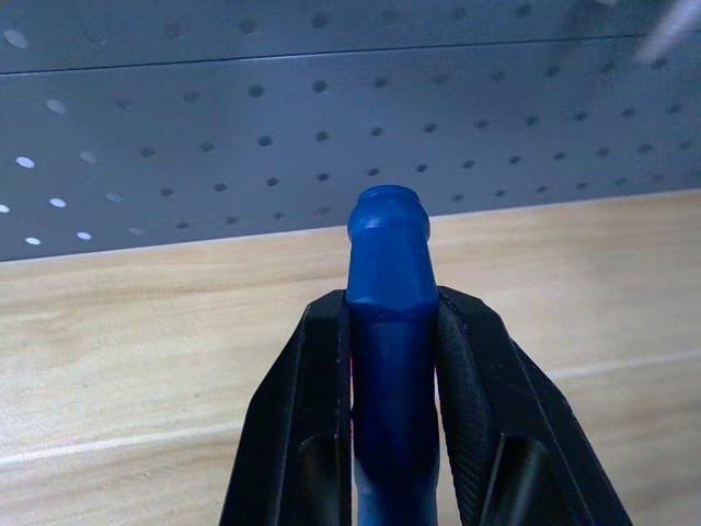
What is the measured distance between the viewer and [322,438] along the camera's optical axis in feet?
0.20

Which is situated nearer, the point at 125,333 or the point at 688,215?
the point at 125,333

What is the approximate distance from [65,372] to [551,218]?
0.23 m

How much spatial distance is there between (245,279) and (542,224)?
149 mm

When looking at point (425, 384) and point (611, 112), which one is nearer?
point (425, 384)

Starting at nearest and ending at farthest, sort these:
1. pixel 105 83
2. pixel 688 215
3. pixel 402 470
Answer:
pixel 402 470, pixel 105 83, pixel 688 215

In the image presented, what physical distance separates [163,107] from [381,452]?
0.490 ft

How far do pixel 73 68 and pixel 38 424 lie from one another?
13.2 centimetres

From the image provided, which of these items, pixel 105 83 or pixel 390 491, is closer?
pixel 390 491

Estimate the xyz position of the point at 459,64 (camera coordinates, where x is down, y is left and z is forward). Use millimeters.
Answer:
(-78, -43, 165)

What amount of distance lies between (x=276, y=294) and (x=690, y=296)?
191 mm

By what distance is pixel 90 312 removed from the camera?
188 millimetres

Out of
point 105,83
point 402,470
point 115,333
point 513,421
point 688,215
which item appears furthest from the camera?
point 688,215

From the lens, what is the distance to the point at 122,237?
21.6 centimetres

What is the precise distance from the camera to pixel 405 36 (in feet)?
0.50

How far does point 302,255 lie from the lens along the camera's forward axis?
20.7 cm

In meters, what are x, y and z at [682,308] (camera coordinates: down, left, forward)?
(0.020, -0.152, 0.191)

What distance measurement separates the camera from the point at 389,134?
0.19m

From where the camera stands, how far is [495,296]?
7.66 inches

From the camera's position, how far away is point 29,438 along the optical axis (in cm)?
15.9

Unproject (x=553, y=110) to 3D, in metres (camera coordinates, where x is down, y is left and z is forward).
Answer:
(-0.069, -0.092, 0.189)

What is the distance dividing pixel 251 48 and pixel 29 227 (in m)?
0.14

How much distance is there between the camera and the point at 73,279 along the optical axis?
0.647 ft
